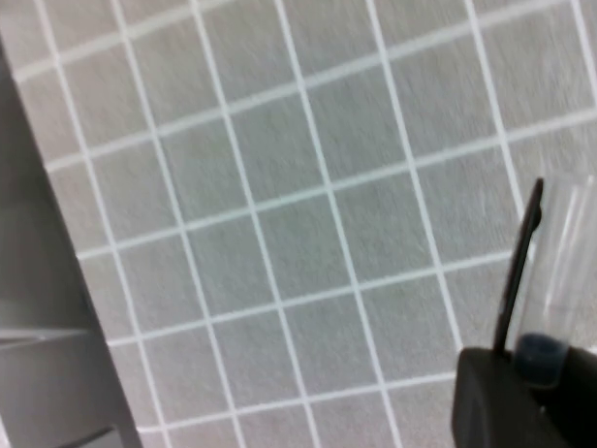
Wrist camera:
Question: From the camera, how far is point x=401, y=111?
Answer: Around 26.0 centimetres.

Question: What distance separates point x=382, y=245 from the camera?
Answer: The camera is 27.1 centimetres from point x=382, y=245.

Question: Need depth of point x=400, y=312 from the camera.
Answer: About 27.3 centimetres from the camera.

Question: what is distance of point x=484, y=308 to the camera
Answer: It's about 26.2 centimetres away.

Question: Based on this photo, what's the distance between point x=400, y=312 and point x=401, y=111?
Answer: It comes to 9.2 centimetres.

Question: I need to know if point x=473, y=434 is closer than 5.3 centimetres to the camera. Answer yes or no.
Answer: no

